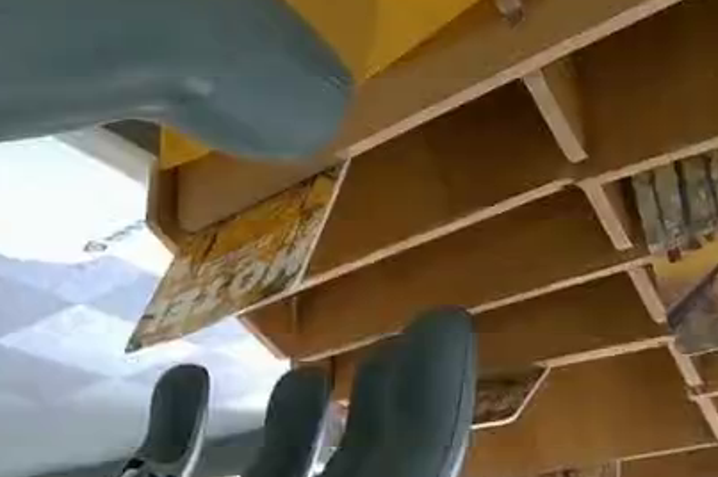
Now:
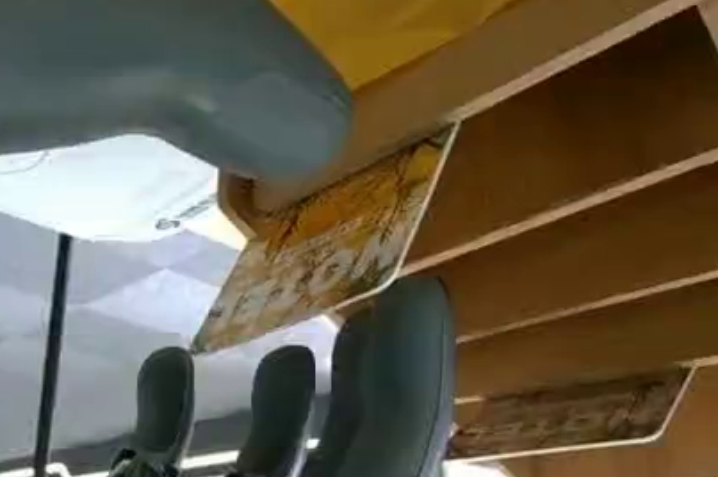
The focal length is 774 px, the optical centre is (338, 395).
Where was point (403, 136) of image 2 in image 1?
[304, 169]
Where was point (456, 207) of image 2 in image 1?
[346, 230]
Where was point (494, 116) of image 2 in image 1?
[375, 157]
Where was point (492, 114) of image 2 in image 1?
[374, 155]
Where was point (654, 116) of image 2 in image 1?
[501, 160]
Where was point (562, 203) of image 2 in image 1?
[432, 227]
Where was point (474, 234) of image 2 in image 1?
[364, 251]
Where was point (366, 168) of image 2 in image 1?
[274, 195]
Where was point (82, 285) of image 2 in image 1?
out of view
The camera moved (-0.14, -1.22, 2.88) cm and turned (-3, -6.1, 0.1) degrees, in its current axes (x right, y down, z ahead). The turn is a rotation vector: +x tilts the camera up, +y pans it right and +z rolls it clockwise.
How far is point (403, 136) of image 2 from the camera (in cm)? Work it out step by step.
Same point in image 1: (304, 169)
Lens distortion: small
With the camera's turn undone = (304, 169) rotated by (3, 6.1, -0.1) degrees = (386, 124)
Disparity in x = 386 - 403 = -17 px
Pixels from centre = 386 - 338 = 48 px
Depth = (focal length * move right - pixels from centre * move ahead) / disparity = (774 * (-0.14) - 48 * 2.88) / (-17) = (-108.36 - 138.24) / (-17) = -246.6 / (-17) = 14.5 cm
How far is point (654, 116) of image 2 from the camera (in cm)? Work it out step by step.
Same point in image 1: (501, 160)
Lens distortion: small
With the camera's turn undone = (501, 160) rotated by (3, 6.1, -0.1) degrees = (593, 107)
Disparity in x = 593 - 654 = -61 px
Pixels from centre = 593 - 338 = 255 px
Depth = (focal length * move right - pixels from centre * move ahead) / disparity = (774 * (-0.14) - 255 * 2.88) / (-61) = (-108.36 - 734.4) / (-61) = -842.76 / (-61) = 13.8 cm
